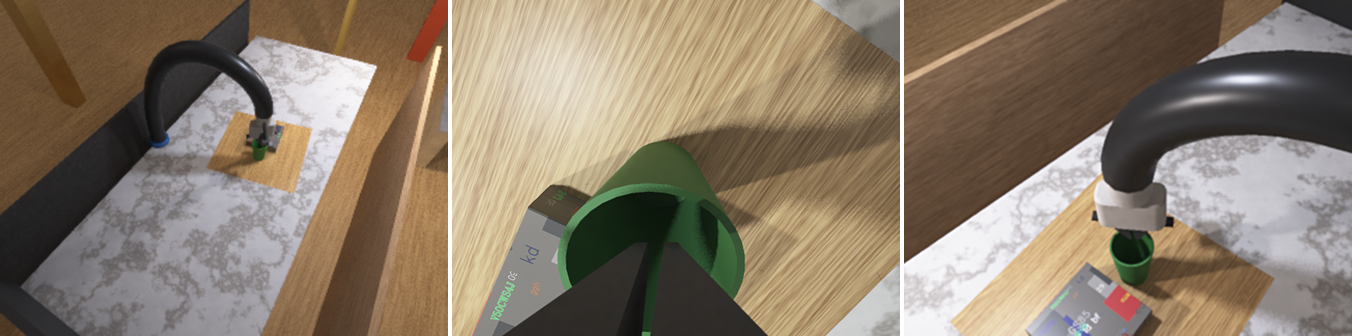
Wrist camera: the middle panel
Am I, at my fingertips, closer than 6.6 cm to the cup seen at (653, 222)? Answer in JSON. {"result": false}
